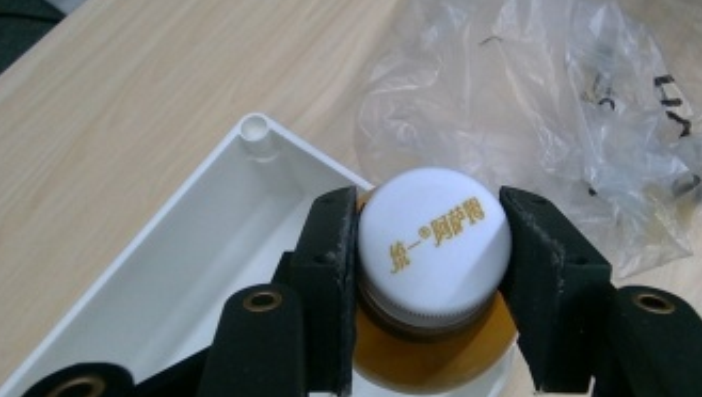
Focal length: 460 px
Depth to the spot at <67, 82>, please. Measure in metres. 0.398
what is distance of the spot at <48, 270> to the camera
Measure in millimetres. 343
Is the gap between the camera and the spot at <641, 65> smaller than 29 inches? Yes
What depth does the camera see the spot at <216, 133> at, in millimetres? 369
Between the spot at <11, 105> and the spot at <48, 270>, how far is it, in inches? 5.9
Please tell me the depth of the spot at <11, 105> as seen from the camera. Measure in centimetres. 39.5
